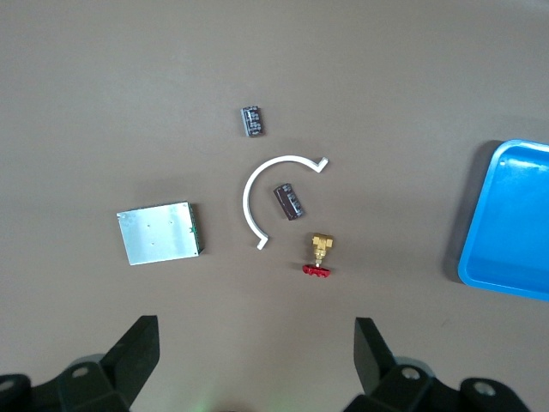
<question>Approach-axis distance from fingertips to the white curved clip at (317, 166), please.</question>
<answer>41.8 cm</answer>
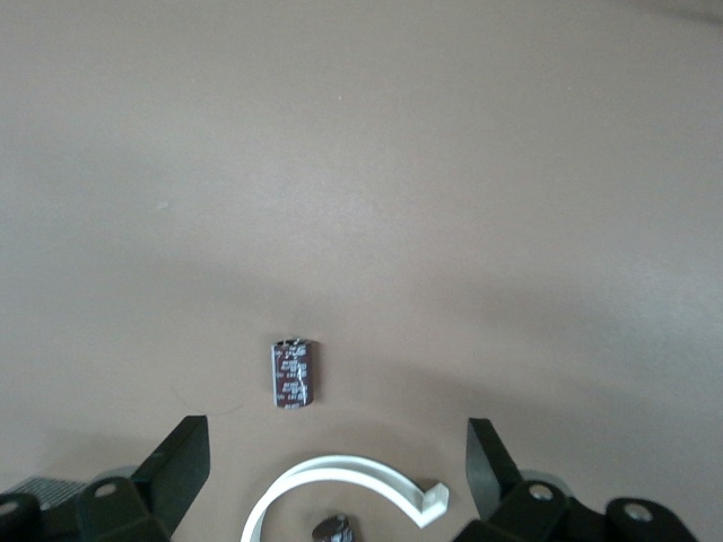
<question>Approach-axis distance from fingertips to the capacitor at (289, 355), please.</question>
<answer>15.6 cm</answer>
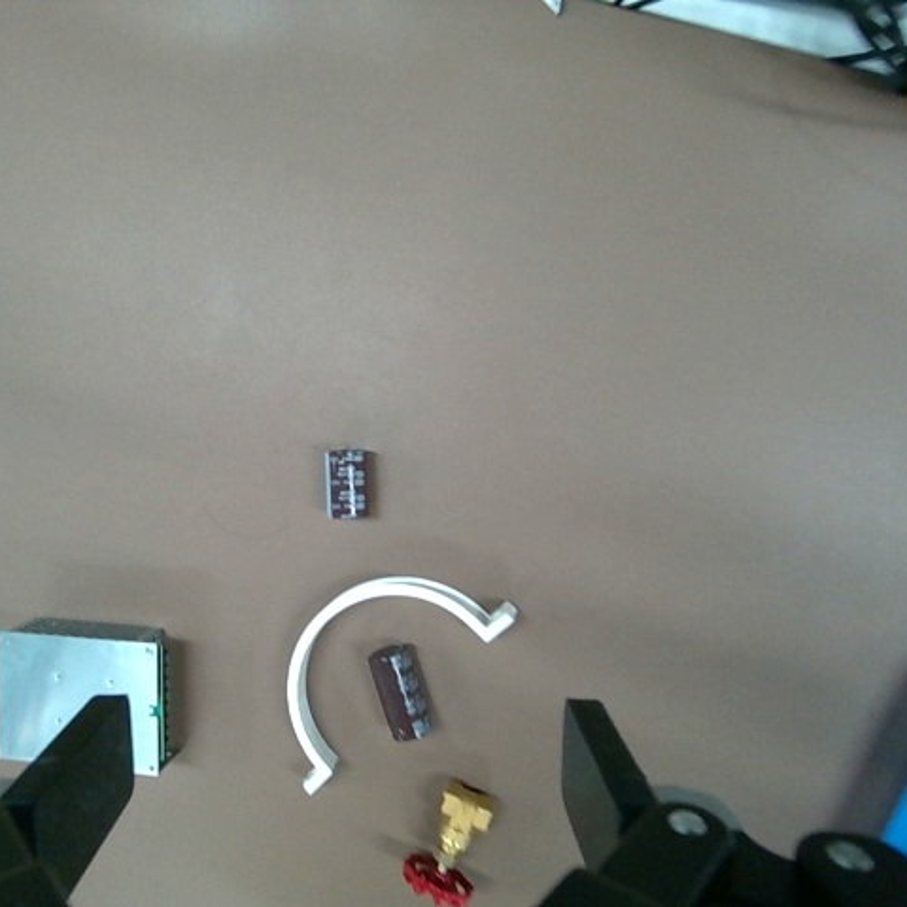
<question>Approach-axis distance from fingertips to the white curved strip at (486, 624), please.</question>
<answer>33.1 cm</answer>
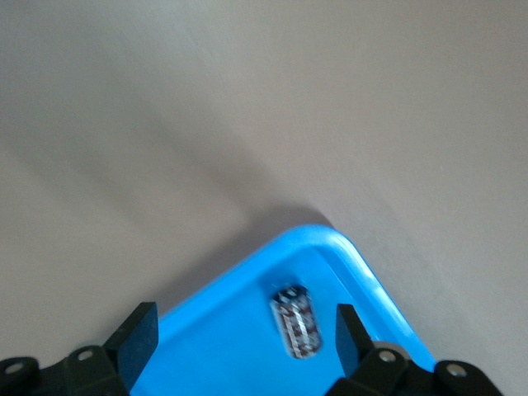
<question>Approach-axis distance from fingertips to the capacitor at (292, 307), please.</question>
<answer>6.5 cm</answer>
